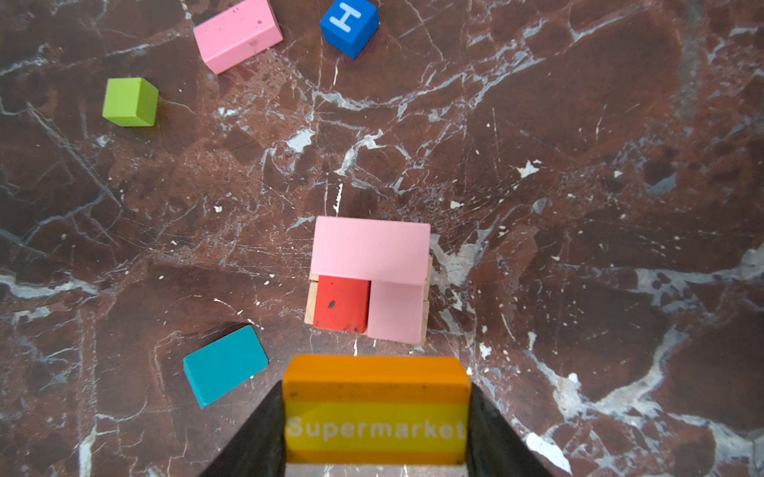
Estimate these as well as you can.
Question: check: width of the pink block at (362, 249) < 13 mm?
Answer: No

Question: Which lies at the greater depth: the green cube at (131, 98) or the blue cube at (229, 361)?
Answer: Looks like the green cube.

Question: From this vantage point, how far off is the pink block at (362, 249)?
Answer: It's about 13.8 cm away.

